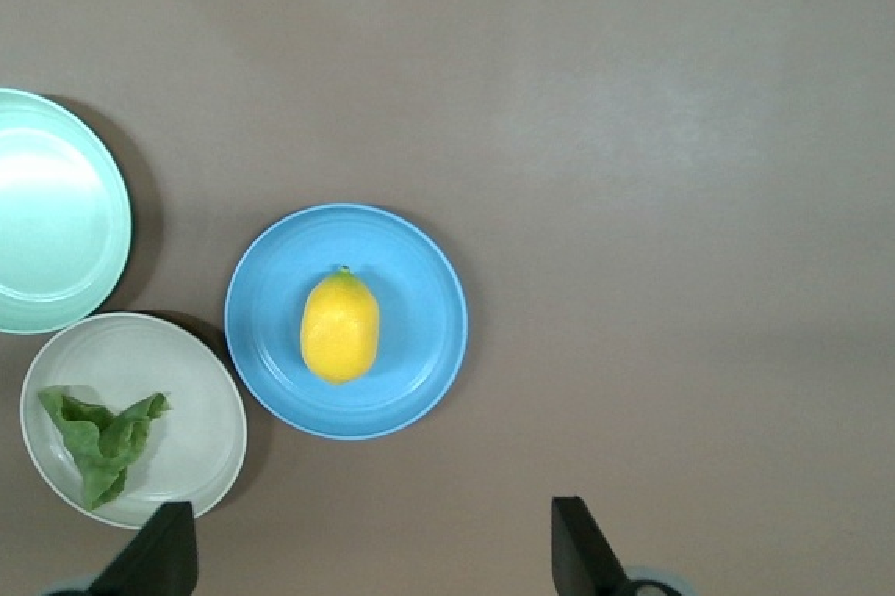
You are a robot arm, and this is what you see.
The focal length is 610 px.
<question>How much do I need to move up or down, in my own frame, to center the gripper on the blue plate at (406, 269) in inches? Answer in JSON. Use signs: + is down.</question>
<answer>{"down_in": -1.3}</answer>
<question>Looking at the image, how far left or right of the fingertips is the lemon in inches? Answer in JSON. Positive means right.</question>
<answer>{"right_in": -1.7}</answer>
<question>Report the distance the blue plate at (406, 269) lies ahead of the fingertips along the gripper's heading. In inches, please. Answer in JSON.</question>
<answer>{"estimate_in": 13.7}</answer>
